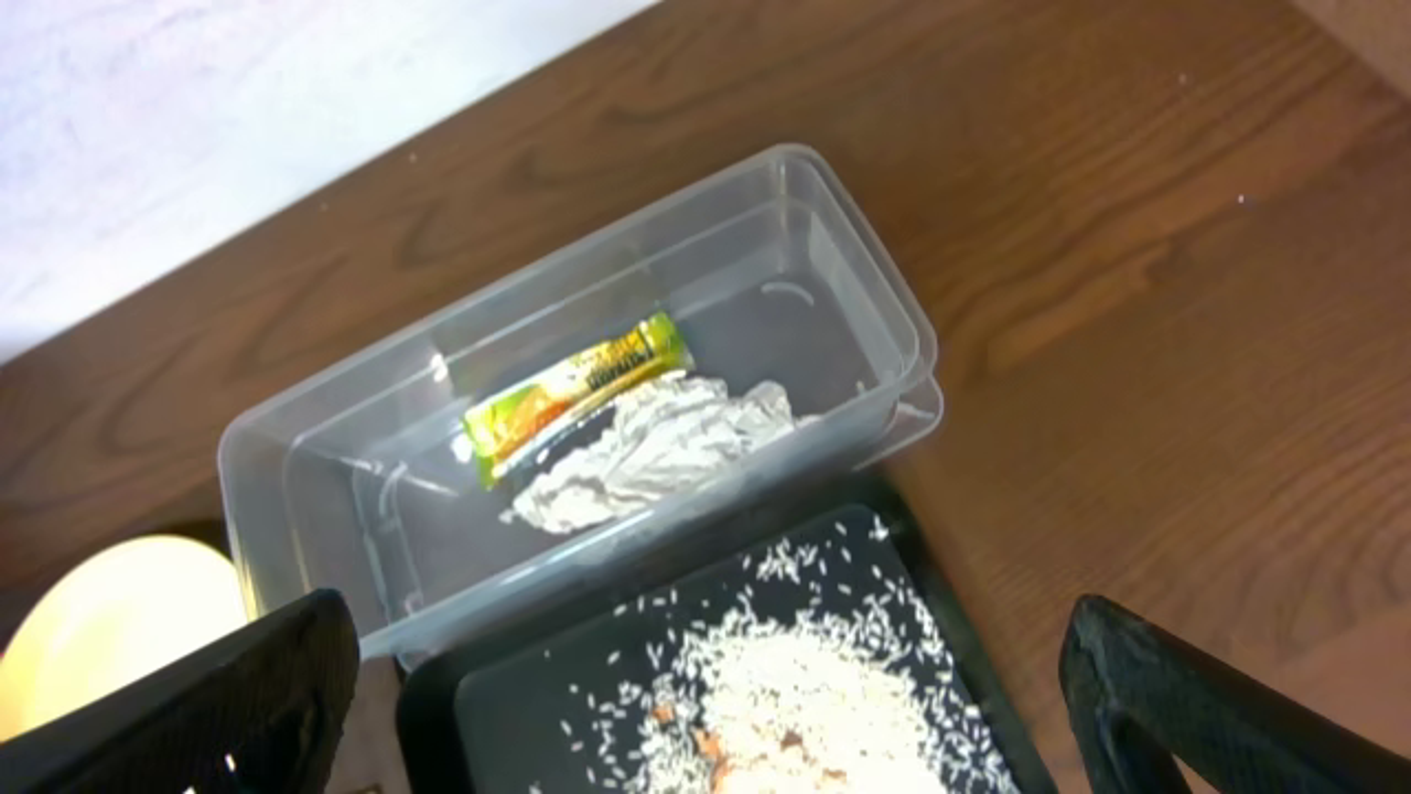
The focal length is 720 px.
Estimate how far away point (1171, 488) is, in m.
0.35
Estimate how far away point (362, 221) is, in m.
0.50
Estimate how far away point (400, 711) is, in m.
0.37
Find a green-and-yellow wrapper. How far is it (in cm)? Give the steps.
Position in the image: (516, 420)
Endpoints: (474, 450), (675, 331)
Size in pixels = √((675 − 474)² + (450 − 331)²) = 234 px
Real size ≈ 13.2 cm
Depth = focal length × real size / size in pixels = 720 × 13.2 / 234 = 40.6 cm
